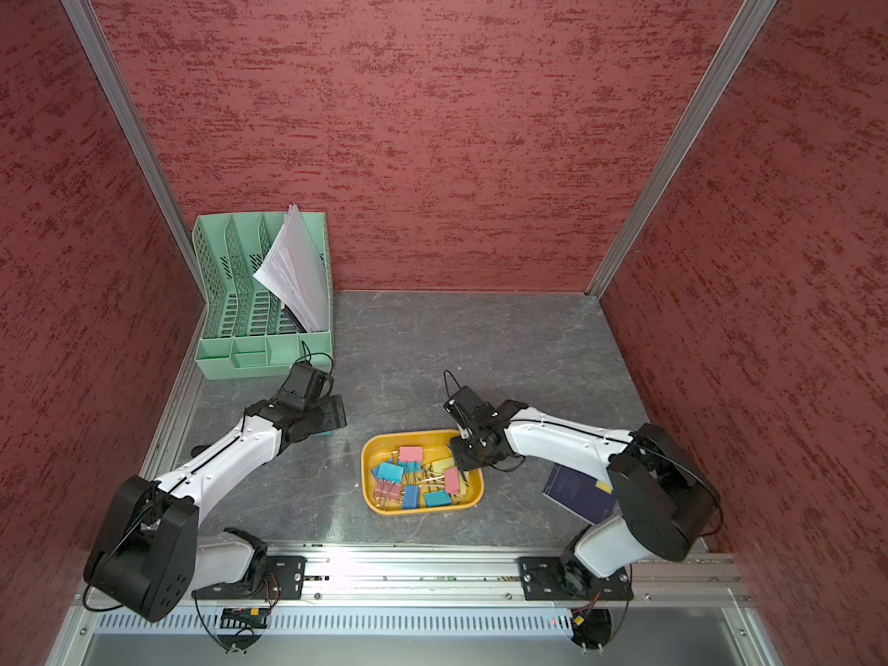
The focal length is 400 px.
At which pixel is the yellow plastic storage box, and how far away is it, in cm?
(402, 471), 83.8 cm
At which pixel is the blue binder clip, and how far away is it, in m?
(411, 493), 0.835 m
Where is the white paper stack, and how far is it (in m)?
(294, 270), 0.958 m
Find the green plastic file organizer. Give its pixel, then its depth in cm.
(266, 278), 90.1 cm
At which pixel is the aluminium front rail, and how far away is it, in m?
(468, 577), 0.769 m
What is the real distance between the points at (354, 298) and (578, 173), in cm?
67.8
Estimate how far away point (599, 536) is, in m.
0.588
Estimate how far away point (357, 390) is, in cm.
102.2
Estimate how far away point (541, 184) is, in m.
0.988
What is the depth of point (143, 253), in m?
0.939
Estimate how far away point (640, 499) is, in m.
0.448
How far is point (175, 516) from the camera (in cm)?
41.9
